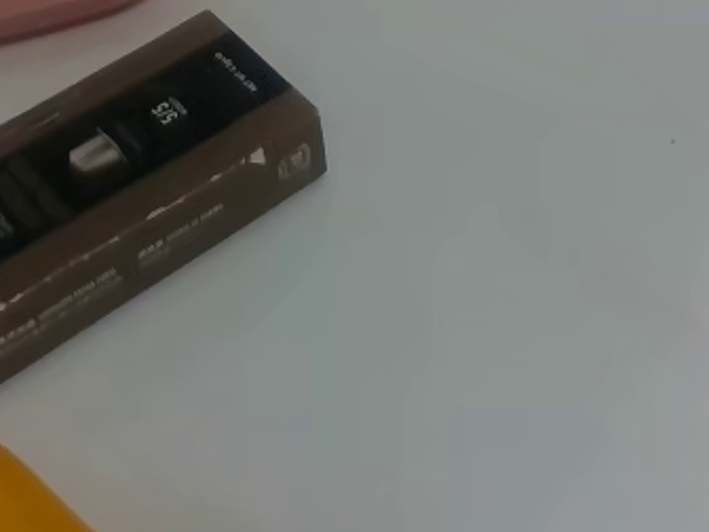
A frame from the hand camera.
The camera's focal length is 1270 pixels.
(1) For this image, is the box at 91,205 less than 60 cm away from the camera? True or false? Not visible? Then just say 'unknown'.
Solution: True
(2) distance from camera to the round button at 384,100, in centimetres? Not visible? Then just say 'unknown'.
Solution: unknown
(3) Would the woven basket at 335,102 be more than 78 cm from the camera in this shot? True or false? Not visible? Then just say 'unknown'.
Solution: unknown
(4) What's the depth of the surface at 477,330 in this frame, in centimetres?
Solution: ~41.5 cm
